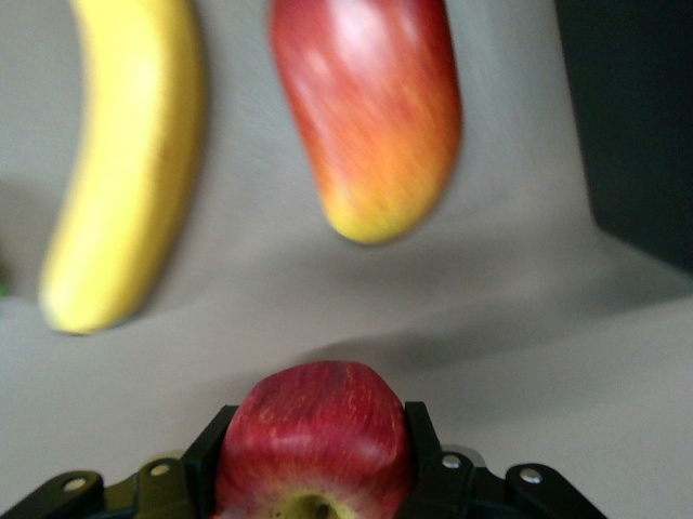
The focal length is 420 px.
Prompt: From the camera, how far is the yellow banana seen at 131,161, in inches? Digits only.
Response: 6.4

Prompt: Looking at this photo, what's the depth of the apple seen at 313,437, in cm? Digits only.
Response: 11.9

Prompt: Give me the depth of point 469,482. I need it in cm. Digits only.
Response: 10.6

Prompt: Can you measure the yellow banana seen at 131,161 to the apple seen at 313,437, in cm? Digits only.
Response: 12.5

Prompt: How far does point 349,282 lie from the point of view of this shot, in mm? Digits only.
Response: 202

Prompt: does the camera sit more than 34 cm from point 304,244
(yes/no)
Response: No.

